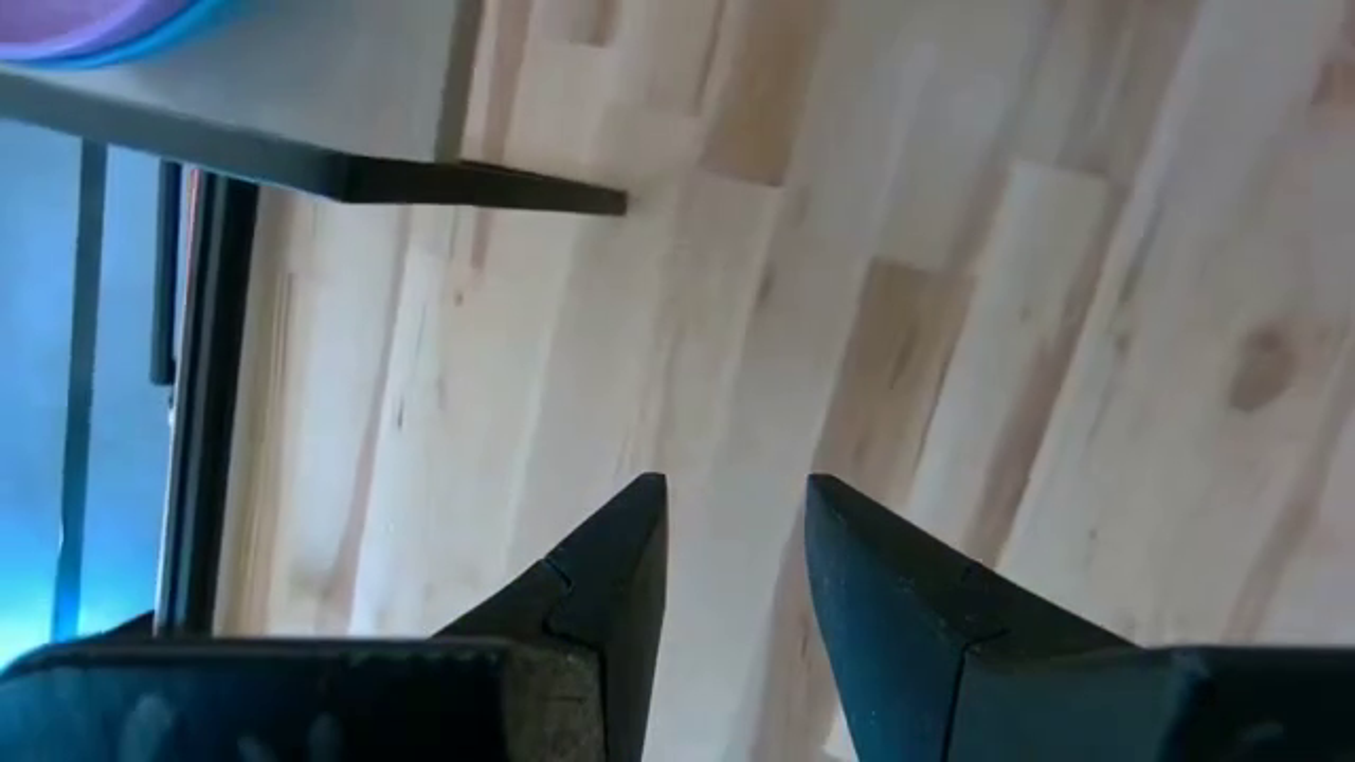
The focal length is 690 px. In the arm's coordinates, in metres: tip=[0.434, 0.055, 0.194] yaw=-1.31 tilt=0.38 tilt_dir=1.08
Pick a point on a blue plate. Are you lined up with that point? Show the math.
Blue plate: pixel (172, 32)
Going straight down, the gripper lands at: (837, 390)
Error right in the image ≈ -0.141 m
Error up in the image ≈ 0.099 m
Image right, in the arm's axes = (cos(yaw), sin(yaw)) = (cos(-1.31), sin(-1.31)) = (0.258, -0.966)
Image up, in the arm's axes = (-sin(yaw), cos(yaw)) = (0.966, 0.258)
Move = error right × image right + error up × image up = -0.141 × (0.258, -0.966) + 0.099 × (0.966, 0.258) = (0.059, 0.162) m
New position = tip + move = (0.434, 0.055) + (0.059, 0.162) = (0.493, 0.217) m
Length of the move = √(0.059² + 0.162²) = 0.172 m
Lined up (within 0.02 m)? 0.172 ≥ 0.02, so no
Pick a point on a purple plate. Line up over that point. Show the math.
Purple plate: pixel (45, 34)
Going straight down, the gripper lands at: (837, 390)
Error right in the image ≈ -0.167 m
Error up in the image ≈ 0.097 m
Image right, in the arm's axes = (cos(yaw), sin(yaw)) = (cos(-1.31), sin(-1.31)) = (0.258, -0.966)
Image up, in the arm's axes = (-sin(yaw), cos(yaw)) = (0.966, 0.258)
Move = error right × image right + error up × image up = -0.167 × (0.258, -0.966) + 0.097 × (0.966, 0.258) = (0.051, 0.186) m
New position = tip + move = (0.434, 0.055) + (0.051, 0.186) = (0.485, 0.241) m
Length of the move = √(0.051² + 0.186²) = 0.193 m
Already lined up (within 0.02 m)? 0.193 ≥ 0.02, so no
